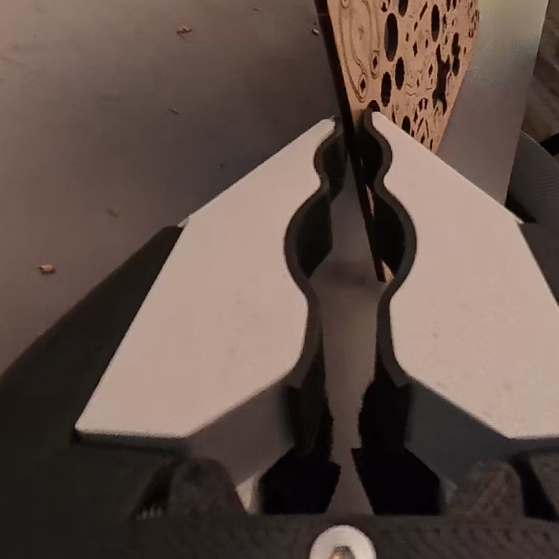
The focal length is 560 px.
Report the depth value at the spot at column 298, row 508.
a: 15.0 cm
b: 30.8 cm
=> a
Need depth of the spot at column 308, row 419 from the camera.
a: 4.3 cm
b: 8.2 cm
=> b
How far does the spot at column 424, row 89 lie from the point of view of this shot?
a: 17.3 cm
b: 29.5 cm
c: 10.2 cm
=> a
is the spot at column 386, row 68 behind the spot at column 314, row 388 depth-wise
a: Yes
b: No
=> a
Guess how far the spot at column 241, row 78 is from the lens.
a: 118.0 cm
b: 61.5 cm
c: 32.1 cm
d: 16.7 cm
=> d
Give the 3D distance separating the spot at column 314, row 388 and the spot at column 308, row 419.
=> 0.4 cm
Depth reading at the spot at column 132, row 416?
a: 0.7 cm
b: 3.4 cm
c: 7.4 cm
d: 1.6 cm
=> c
